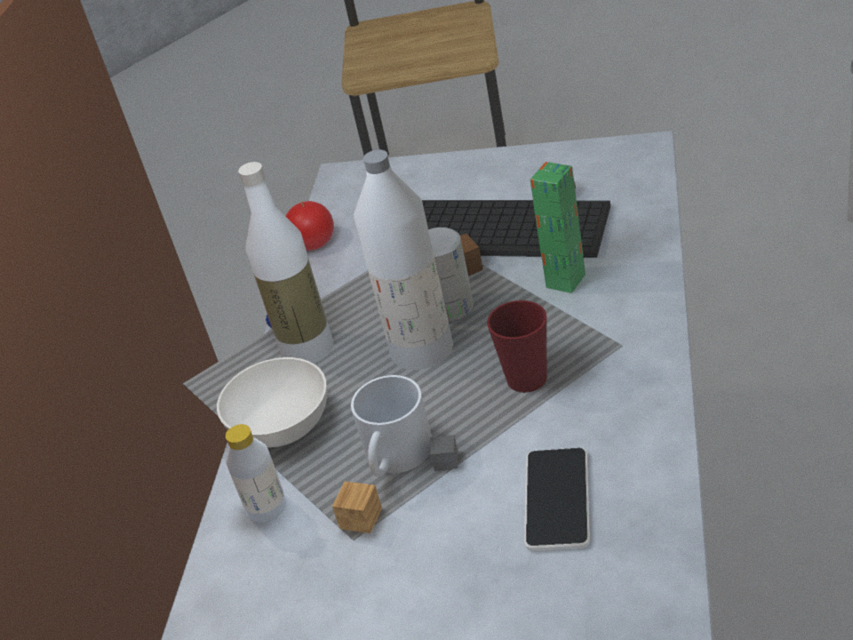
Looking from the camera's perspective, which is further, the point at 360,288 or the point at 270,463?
the point at 360,288

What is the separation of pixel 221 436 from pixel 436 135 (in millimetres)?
1774

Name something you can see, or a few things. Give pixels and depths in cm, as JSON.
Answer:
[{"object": "bowl", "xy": [275, 400], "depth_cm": 161.5}, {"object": "box", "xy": [558, 226], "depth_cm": 162.5}]

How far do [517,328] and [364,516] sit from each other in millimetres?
330

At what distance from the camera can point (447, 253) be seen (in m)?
1.617

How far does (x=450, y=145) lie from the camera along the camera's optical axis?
152.44 inches

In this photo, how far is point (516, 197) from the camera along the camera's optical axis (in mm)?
1905

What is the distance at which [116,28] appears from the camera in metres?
4.685

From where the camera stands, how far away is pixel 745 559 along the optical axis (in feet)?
7.931

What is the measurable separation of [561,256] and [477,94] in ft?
8.313

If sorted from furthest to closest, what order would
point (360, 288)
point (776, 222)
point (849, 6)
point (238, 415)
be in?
point (849, 6), point (776, 222), point (360, 288), point (238, 415)

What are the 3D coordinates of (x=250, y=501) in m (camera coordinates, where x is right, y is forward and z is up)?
(-0.211, 1.439, -0.217)

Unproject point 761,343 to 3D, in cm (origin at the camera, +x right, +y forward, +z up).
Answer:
(80.6, 289.5, -5.7)

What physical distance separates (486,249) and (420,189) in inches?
9.27

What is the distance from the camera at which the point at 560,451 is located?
4.760ft

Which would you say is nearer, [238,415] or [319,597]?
[319,597]

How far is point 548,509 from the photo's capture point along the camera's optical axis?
1383 mm

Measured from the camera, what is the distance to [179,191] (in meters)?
3.955
